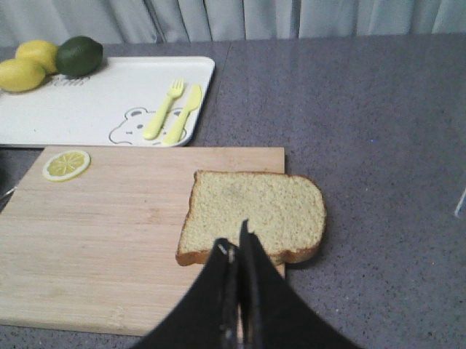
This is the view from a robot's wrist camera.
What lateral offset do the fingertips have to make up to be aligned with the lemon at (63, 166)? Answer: 21.9 centimeters left
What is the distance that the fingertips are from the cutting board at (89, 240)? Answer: 30.5 centimeters
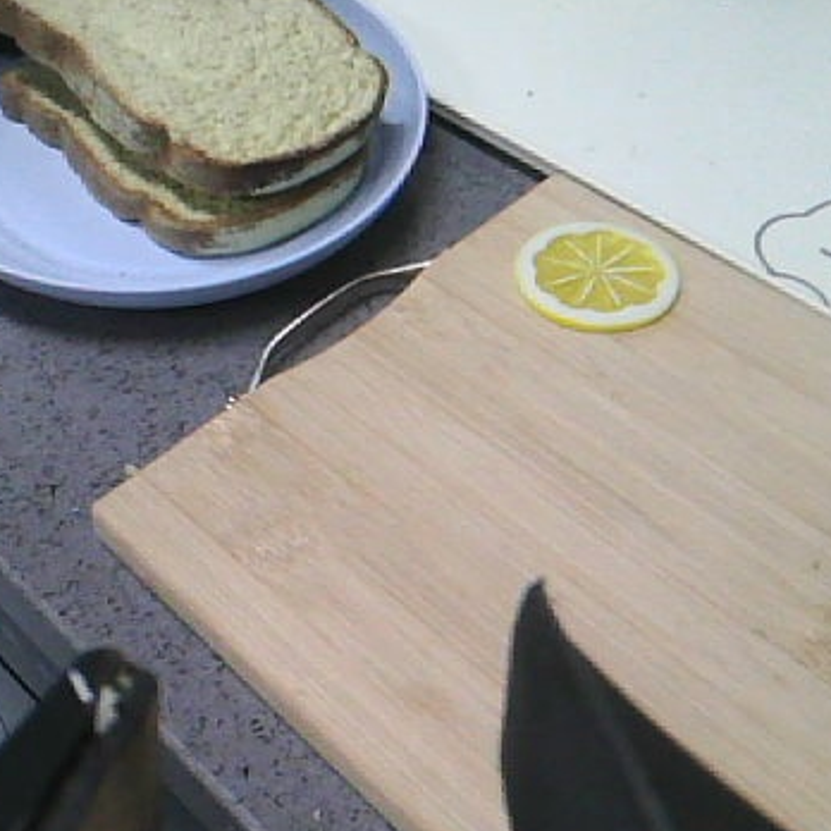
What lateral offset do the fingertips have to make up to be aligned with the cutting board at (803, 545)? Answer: 14.5 centimeters right
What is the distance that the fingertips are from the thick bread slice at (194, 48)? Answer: 39.1 centimeters
